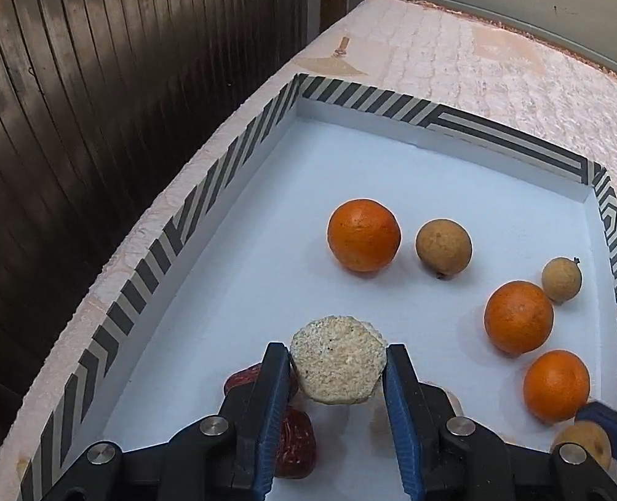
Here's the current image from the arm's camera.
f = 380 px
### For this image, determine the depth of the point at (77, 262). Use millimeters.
Looks like 326 millimeters.

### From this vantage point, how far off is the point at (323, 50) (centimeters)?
Its depth is about 35.0 centimeters.

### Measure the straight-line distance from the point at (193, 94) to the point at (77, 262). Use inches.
My estimate is 9.7 inches.

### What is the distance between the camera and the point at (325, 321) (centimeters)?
I'd say 12.2 centimeters.

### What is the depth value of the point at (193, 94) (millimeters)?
Somewhere near 432 millimeters.

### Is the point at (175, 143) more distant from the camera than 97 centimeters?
no

